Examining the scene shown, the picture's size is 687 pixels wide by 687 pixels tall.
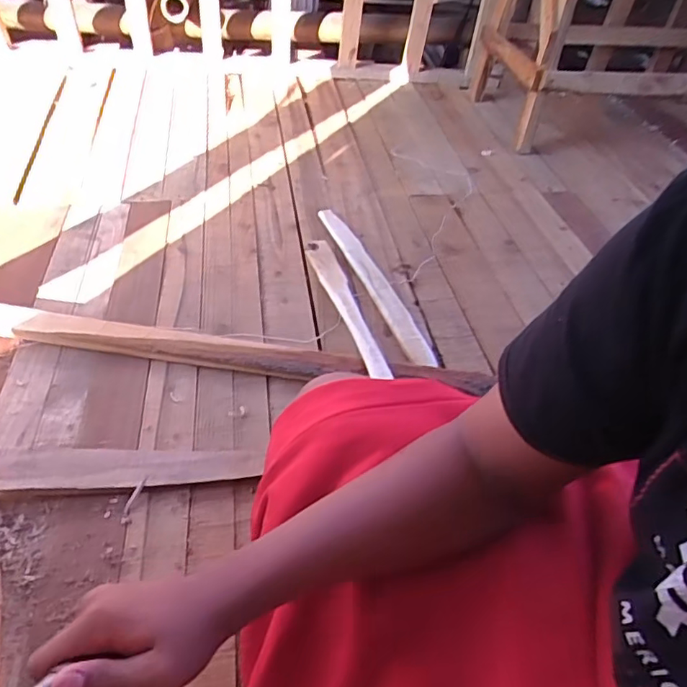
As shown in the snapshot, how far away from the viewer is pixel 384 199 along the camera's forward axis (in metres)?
1.227

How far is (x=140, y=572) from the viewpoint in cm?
59.5

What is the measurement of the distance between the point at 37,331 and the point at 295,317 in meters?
0.395

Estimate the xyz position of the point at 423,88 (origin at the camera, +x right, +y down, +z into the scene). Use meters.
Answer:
(0.244, -0.784, 1.664)

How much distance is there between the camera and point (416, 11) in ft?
4.904

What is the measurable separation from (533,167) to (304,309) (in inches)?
33.33

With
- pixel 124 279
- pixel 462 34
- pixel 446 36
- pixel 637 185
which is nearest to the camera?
pixel 124 279

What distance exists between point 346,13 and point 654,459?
1559 millimetres

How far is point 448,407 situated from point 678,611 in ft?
0.991

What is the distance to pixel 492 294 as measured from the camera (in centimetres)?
101.7

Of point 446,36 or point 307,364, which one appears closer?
point 307,364

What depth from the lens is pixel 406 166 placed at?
1342 mm

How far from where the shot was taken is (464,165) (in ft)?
4.486

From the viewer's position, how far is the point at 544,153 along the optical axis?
4.912 ft

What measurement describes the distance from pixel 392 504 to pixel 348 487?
3.8cm

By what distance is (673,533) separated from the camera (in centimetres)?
30.0

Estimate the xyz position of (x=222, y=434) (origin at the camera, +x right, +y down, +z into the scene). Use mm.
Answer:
(-164, 124, 739)

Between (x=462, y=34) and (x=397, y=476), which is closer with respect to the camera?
(x=397, y=476)

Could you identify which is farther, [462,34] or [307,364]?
[462,34]

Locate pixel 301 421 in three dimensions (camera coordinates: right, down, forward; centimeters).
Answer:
(-4.5, 8.3, 57.7)

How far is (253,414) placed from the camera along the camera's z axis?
765 millimetres

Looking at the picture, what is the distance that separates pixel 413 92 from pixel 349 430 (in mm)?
1437

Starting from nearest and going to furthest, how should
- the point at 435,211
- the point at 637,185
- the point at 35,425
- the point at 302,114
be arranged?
the point at 35,425, the point at 435,211, the point at 637,185, the point at 302,114
